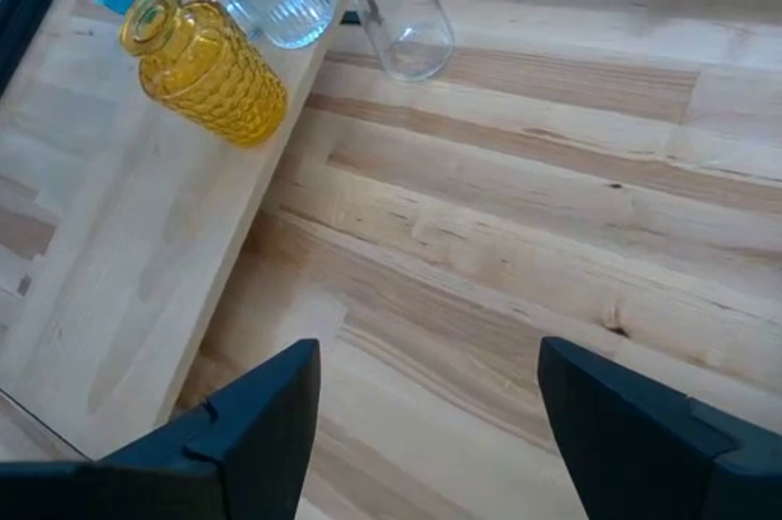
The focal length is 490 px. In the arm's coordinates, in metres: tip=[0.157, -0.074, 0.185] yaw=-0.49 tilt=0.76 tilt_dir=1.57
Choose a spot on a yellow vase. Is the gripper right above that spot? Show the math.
Yellow vase: pixel (209, 78)
Where the gripper would land: (552, 399)
Gap right in the image ≈ -0.169 m
Gap up in the image ≈ 0.187 m
Image right, in the arm's axes = (cos(yaw), sin(yaw)) = (cos(-0.49), sin(-0.49)) = (0.882, -0.471)
Image up, in the arm's axes = (-sin(yaw), cos(yaw)) = (0.471, 0.882)
Move = gap right × image right + gap up × image up = -0.169 × (0.882, -0.471) + 0.187 × (0.471, 0.882) = (-0.061, 0.245) m
Target = tip + move = (0.157, -0.074) + (-0.061, 0.245) = (0.096, 0.171) m
Length of the move = √((-0.061)² + 0.245²) = 0.252 m
Lined up (within 0.02 m)? 0.252 ≥ 0.02, so no
